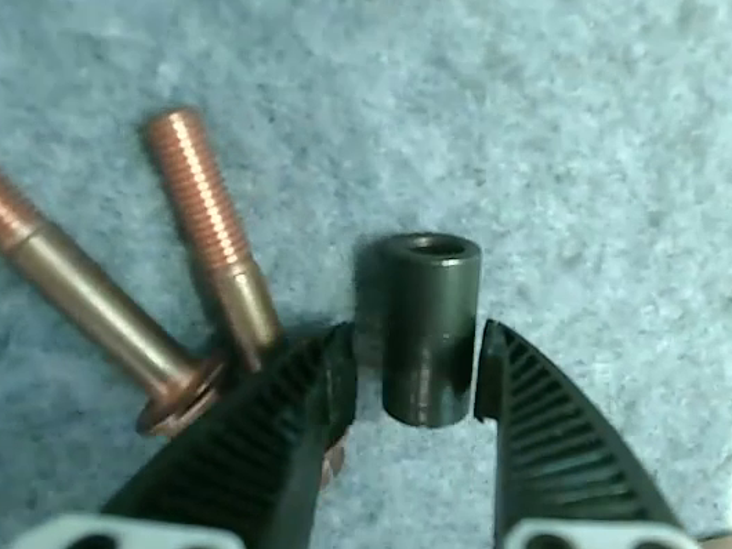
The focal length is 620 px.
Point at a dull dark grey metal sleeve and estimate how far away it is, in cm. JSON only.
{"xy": [432, 268], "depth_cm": 10.8}
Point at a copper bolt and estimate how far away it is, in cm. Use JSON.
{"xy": [177, 381], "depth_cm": 10.8}
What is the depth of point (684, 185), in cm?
13.3
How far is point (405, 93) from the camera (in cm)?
11.4
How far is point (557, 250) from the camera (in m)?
0.13
